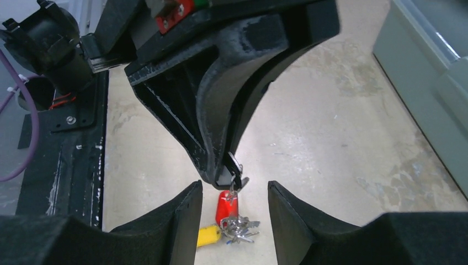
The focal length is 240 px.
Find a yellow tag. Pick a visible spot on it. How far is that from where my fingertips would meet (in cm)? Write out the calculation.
Where the fingertips would meet: pixel (235, 178), depth ~ 14.8 cm
Yellow tag: pixel (208, 233), depth ~ 30.8 cm
Forward = object depth - fingertip depth = 30.8 - 14.8 = 16.0 cm
Right of the fingertips ~ -3.6 cm
Down from the fingertips ~ 9.9 cm
Distance = sqrt(forward**2 + right**2 + down**2) = sqrt(16.0**2 + (-3.6)**2 + 9.9**2) = 19.2 cm
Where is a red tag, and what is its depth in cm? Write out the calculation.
Location: (228, 207)
Edges: (217, 208), (238, 208)
Apparent size = 238 - 217 = 21 px
Real size ~ 2.8 cm
Distance = focal length * real size / apparent size = 240 * 2.8 / 21 = 32.0 cm
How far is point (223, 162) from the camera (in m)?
0.145
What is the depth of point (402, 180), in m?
0.347
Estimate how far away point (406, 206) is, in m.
0.329
